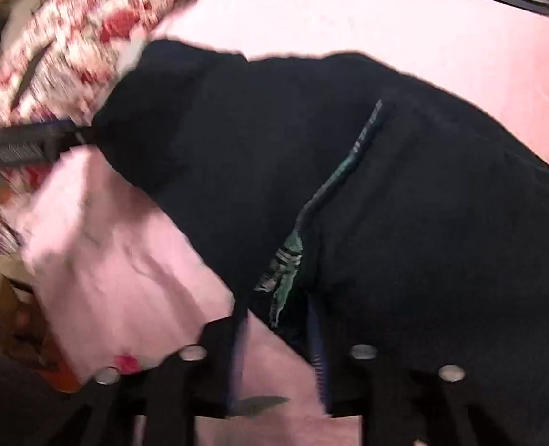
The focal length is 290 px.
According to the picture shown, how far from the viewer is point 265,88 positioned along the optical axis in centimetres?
17.1

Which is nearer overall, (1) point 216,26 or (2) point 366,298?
(2) point 366,298

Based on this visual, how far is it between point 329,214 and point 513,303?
10.1 centimetres

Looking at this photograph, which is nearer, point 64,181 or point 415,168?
point 415,168

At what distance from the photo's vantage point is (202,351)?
7.8 centimetres

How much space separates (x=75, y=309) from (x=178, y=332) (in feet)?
0.368

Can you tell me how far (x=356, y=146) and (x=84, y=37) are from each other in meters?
0.424

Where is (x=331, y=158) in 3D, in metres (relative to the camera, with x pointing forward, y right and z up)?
(0.146, 0.029, 0.033)

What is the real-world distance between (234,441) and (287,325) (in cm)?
7.2

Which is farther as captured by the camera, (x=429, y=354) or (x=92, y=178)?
(x=92, y=178)

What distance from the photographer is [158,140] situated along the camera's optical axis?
178 millimetres

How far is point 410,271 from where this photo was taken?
0.119 m

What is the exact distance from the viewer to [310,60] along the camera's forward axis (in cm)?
17.5

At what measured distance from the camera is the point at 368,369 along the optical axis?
68 millimetres

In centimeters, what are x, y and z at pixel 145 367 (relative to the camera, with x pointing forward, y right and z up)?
(15.3, -8.0, -8.8)

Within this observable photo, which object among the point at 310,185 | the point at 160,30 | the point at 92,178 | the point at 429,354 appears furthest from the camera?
the point at 160,30

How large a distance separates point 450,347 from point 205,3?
1.631 ft

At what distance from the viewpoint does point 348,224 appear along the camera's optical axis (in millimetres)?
133

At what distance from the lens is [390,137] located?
137mm

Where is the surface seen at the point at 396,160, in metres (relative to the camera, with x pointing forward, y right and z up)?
(0.133, 0.060, 0.031)

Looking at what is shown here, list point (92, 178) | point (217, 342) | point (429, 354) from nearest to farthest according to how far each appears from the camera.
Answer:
point (217, 342) → point (429, 354) → point (92, 178)

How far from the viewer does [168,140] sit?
0.176 meters

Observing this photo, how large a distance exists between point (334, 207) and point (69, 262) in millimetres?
228
